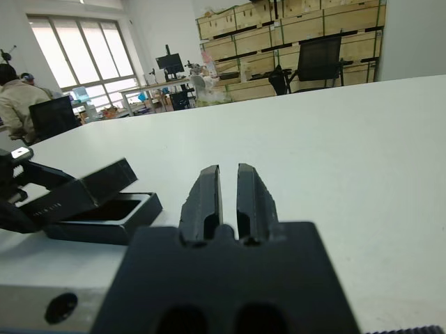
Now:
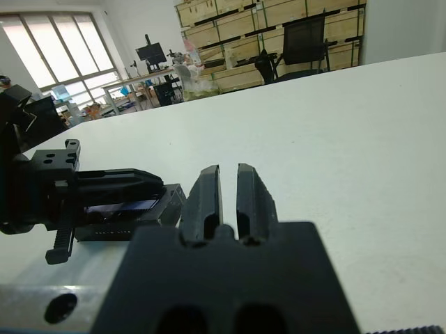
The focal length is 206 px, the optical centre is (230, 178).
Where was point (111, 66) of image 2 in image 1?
[131, 72]
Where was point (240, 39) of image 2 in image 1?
[257, 54]
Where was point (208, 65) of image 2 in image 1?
[223, 77]
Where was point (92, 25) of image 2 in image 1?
[117, 33]
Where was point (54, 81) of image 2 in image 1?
[75, 83]
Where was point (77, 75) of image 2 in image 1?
[98, 79]
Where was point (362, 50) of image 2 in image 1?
[378, 71]
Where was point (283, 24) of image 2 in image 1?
[299, 42]
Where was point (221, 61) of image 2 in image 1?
[236, 74]
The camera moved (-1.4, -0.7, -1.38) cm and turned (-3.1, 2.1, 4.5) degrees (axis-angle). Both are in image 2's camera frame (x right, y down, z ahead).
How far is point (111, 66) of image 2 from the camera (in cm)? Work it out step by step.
In image 1: (131, 72)
Lens distortion: small
Without the rotation = (131, 72) rotated by (3.1, -2.1, -4.5) degrees = (110, 64)
Disparity in y = 64 - 66 = -2 px, too small to triangulate
Depth by eye ≈ 442.6 cm
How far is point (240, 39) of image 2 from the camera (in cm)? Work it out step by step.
In image 1: (257, 54)
Lens distortion: small
Without the rotation = (257, 54) rotated by (3.1, -2.1, -4.5) degrees = (240, 37)
Disparity in y = 37 - 39 = -2 px, too small to triangulate
Depth by eye ≈ 234.8 cm
